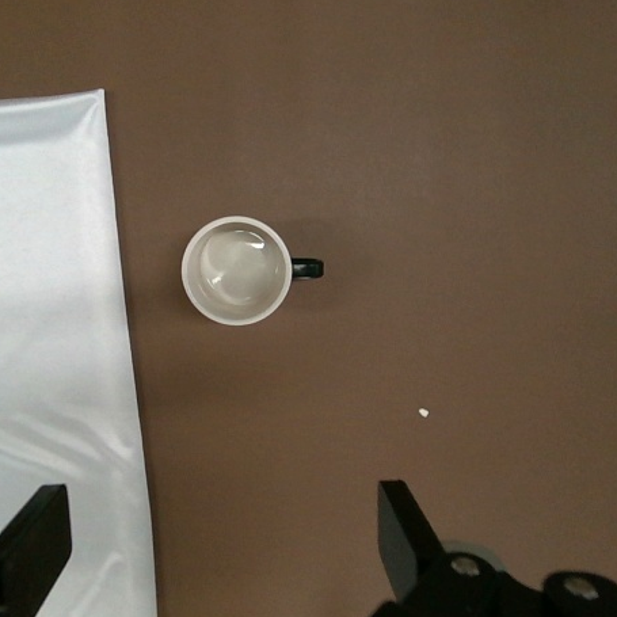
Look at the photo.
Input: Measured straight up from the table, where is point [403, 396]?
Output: It's 0.0 cm up.
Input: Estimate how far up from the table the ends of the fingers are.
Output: The tips are 38.2 cm up.
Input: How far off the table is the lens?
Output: The camera is at 53.6 cm.
